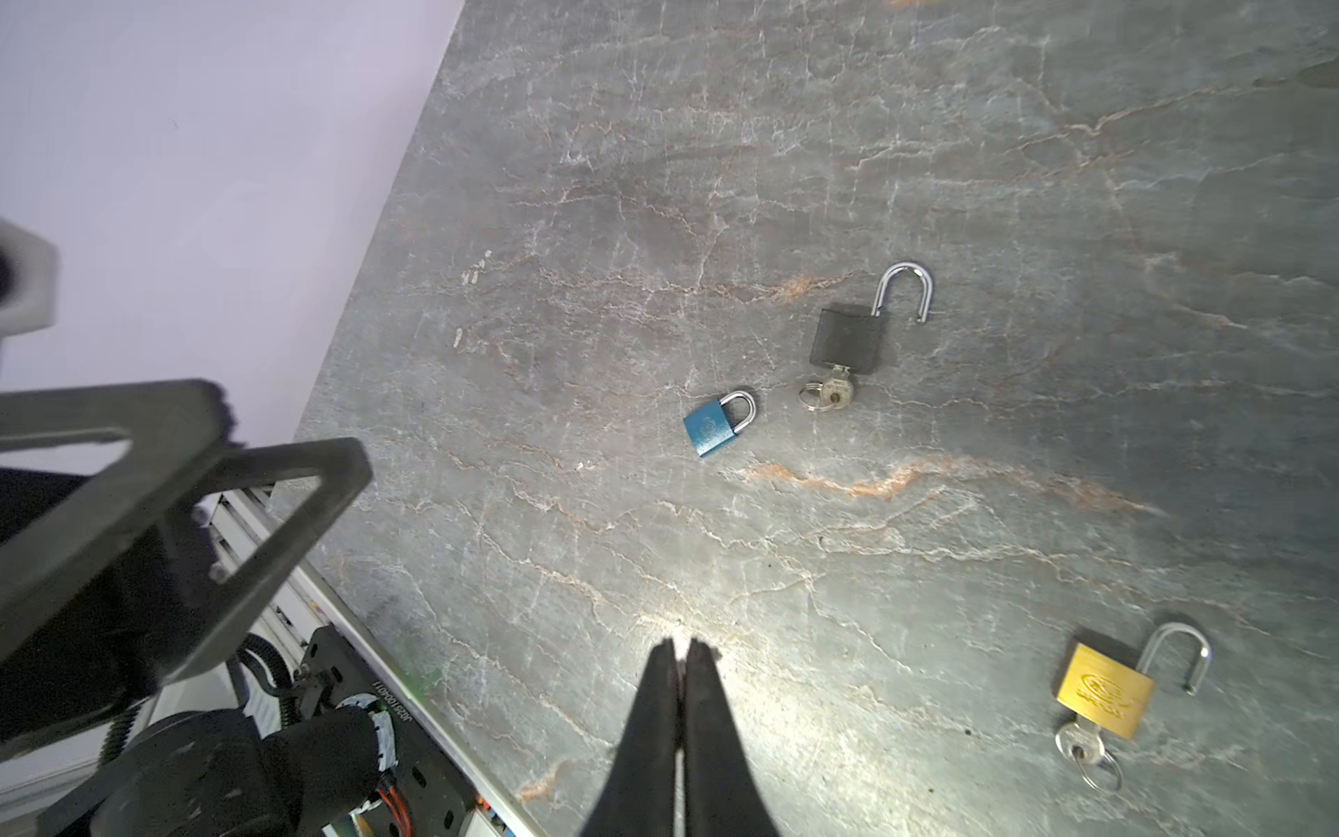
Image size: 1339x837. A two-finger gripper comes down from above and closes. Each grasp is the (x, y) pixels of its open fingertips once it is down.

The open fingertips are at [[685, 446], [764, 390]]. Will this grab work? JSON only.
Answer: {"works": true}

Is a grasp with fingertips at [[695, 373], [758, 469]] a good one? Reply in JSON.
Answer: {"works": true}

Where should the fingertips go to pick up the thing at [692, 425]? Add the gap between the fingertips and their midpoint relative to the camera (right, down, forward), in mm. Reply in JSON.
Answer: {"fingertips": [[708, 386], [743, 458]], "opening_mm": 46, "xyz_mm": [28, 10, 276]}

